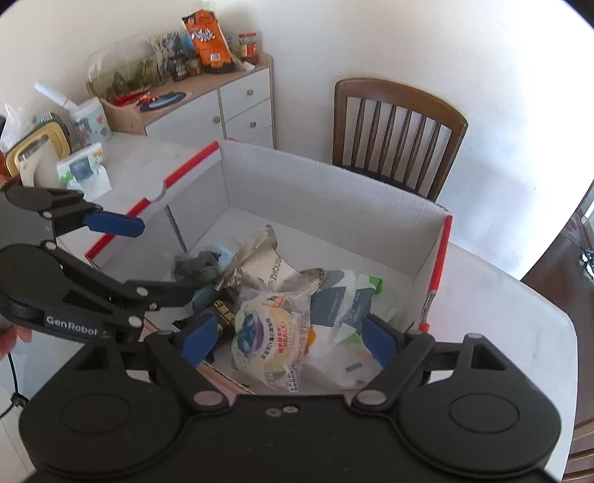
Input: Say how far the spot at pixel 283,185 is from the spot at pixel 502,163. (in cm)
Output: Somewhere around 78.9 cm.
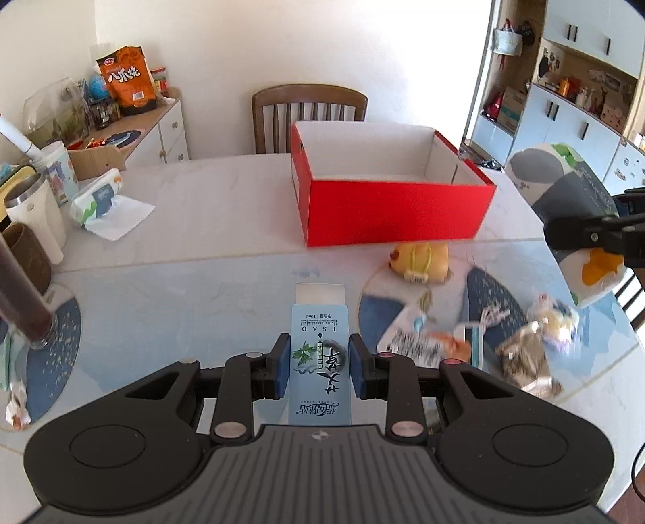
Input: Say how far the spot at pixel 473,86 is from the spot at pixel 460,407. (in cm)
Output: Somewhere around 136.4 cm.
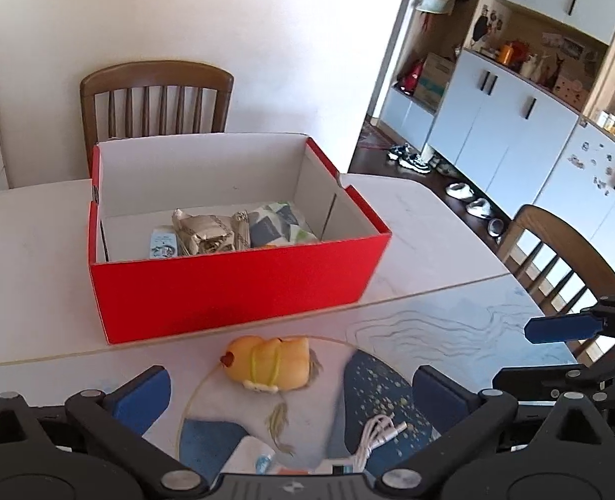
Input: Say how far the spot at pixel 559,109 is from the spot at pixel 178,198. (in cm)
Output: Somewhere around 178.3 cm.
